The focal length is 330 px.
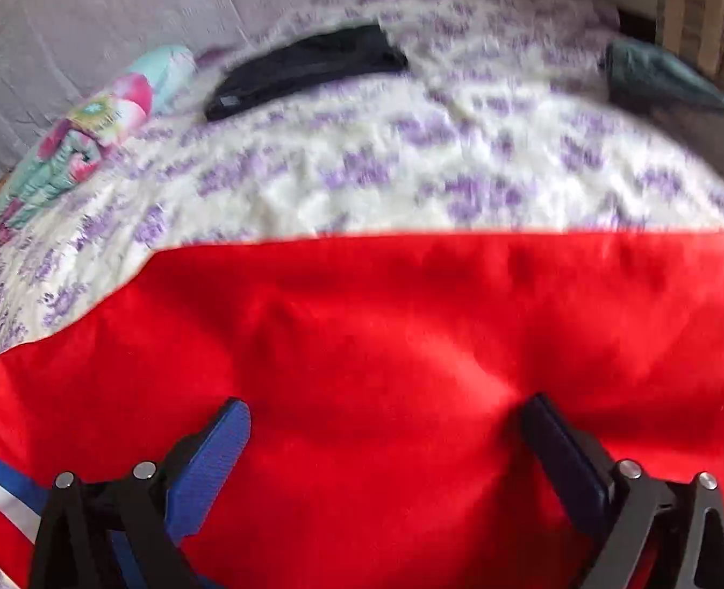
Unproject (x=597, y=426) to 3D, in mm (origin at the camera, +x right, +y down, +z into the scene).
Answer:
(74, 41, 78)

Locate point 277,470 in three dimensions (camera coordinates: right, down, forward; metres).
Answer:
(-0.027, 0.054, 0.091)

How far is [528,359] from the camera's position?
9.7 centimetres

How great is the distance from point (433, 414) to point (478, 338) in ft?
0.10

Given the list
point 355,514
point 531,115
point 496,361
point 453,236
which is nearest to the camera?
point 355,514

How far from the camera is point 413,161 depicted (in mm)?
188

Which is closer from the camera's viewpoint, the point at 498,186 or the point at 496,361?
the point at 496,361

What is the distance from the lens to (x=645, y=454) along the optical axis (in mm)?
68

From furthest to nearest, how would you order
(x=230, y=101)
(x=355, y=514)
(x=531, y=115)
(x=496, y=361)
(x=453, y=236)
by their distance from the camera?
1. (x=230, y=101)
2. (x=531, y=115)
3. (x=453, y=236)
4. (x=496, y=361)
5. (x=355, y=514)

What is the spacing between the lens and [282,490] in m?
0.09

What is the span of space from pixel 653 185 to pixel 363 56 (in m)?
0.34

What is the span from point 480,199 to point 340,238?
7.6 cm

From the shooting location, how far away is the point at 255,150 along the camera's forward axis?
245 mm

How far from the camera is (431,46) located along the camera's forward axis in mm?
416

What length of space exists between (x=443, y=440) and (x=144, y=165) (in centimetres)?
39.8

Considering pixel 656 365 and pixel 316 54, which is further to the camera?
pixel 316 54

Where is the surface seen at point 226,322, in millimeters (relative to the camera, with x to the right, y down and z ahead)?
(-55, 11, 126)

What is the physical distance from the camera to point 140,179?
0.28 meters

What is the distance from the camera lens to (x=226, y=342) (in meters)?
0.12

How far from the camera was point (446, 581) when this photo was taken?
6.2 cm

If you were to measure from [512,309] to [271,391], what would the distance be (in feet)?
0.29

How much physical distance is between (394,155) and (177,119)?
1.343ft

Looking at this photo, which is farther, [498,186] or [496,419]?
[498,186]
